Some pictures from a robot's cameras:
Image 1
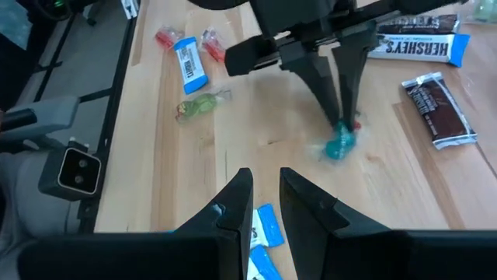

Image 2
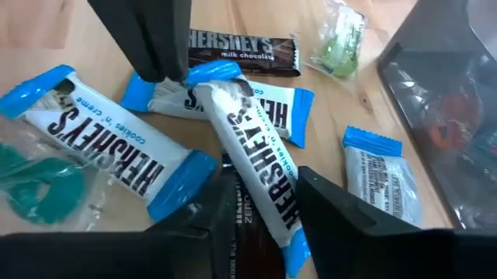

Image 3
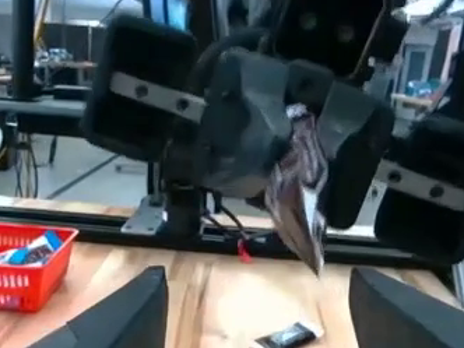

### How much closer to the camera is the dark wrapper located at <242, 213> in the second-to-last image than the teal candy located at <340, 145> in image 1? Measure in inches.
4.6 inches

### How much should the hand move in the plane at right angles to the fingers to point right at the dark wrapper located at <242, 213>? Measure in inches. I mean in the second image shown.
left by 0.5 inches; down by 0.3 inches

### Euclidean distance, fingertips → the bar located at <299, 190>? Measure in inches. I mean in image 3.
1.3 inches

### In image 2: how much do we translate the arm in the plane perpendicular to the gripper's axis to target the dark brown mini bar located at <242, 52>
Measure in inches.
left by 0.5 inches; up by 2.0 inches

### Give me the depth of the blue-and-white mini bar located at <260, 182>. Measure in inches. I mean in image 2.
3.9 inches

